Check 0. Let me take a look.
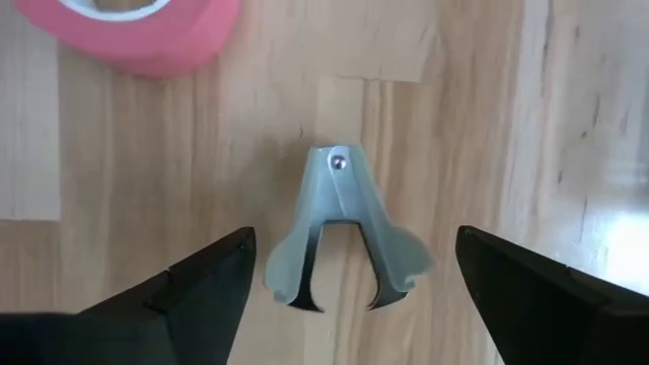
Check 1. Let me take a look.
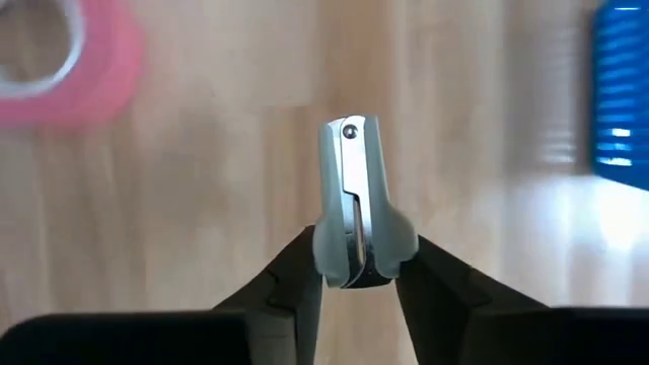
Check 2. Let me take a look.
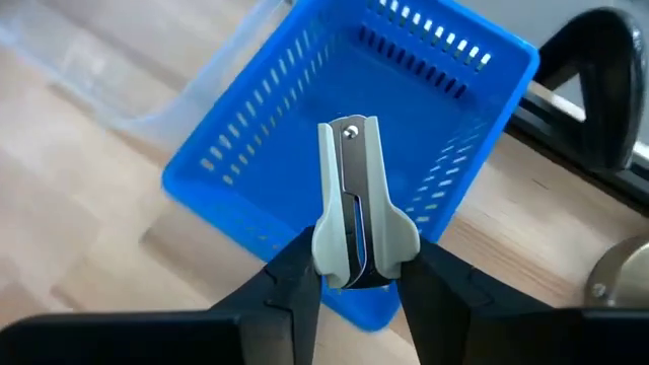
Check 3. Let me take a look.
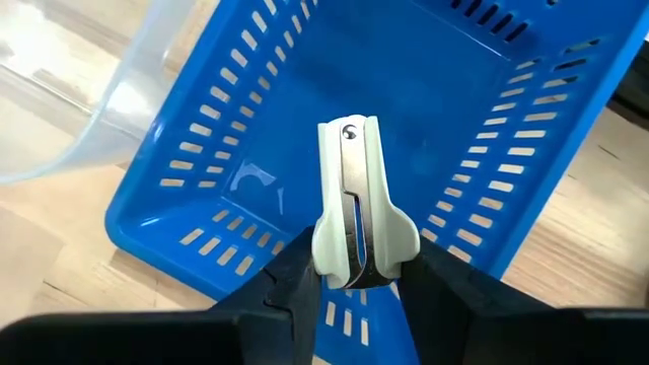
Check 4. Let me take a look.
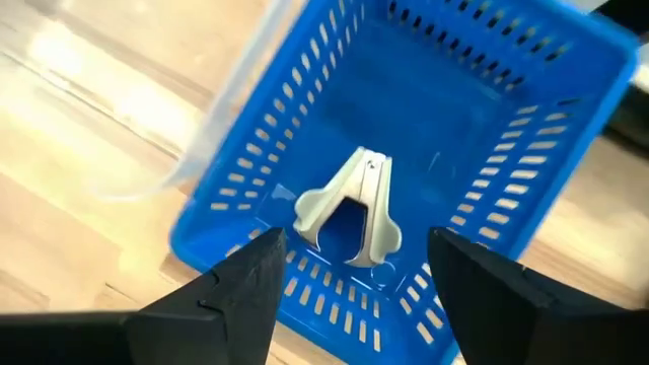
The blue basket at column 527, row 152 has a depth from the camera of 140 millimetres.
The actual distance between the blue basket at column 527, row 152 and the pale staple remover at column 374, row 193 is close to 68 millimetres.
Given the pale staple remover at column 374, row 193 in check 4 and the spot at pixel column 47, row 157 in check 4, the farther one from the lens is the spot at pixel column 47, row 157 in check 4.
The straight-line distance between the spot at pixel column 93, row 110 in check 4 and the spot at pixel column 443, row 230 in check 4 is 195 millimetres.
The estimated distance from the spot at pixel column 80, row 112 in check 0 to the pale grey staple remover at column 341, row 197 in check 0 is 98 millimetres.
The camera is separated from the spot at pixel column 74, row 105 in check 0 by 115 millimetres.
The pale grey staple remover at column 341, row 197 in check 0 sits 111 millimetres from the camera.
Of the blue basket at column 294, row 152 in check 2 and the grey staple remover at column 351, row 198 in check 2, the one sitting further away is the blue basket.
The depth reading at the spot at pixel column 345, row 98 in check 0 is 125 millimetres.
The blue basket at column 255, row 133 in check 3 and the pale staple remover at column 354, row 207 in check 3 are 74 millimetres apart.
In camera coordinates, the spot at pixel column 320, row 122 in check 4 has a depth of 174 millimetres.
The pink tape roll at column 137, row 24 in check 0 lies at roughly 91 millimetres from the camera.
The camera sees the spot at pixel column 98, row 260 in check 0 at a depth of 121 millimetres.
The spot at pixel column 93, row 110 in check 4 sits 182 millimetres from the camera.
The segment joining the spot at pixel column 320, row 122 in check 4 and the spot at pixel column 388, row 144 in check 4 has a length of 38 millimetres.
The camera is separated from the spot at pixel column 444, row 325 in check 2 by 69 millimetres.
